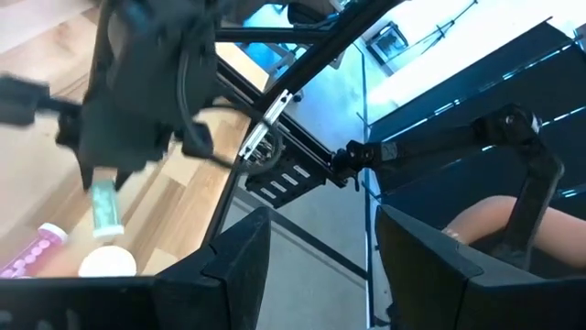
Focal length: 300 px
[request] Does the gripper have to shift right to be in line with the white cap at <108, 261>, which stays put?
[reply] No
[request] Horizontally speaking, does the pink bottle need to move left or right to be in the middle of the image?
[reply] right
